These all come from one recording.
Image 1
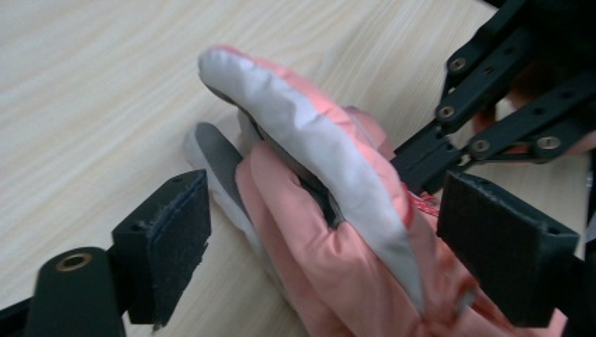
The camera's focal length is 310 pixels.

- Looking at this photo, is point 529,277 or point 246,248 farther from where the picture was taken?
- Point 246,248
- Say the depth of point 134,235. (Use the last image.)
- 61 mm
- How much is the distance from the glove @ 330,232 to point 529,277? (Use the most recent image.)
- 64 mm
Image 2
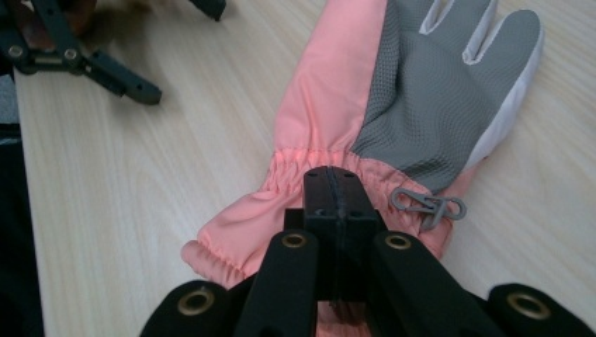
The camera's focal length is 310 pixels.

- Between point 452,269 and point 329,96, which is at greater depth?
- Point 329,96
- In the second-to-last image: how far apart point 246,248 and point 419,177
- 98 mm
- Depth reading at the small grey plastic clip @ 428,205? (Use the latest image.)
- 117 mm
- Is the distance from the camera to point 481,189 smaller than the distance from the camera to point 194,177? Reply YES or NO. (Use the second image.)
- YES
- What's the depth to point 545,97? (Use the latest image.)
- 160 mm
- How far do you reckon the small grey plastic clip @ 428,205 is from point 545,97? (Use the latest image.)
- 105 mm
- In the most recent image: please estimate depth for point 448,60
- 164 mm
